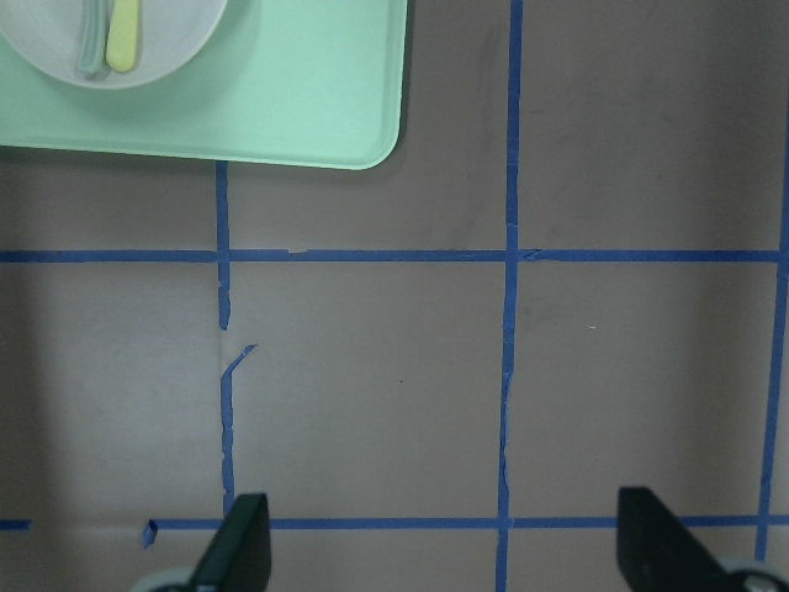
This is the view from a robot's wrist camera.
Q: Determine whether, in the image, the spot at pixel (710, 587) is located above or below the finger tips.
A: Below.
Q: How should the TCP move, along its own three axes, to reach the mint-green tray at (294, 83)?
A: Left 9.7 centimeters / up 19.7 centimeters / forward 31.7 centimeters.
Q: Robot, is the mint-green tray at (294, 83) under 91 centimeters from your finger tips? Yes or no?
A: Yes.
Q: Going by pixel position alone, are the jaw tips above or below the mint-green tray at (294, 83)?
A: Below.
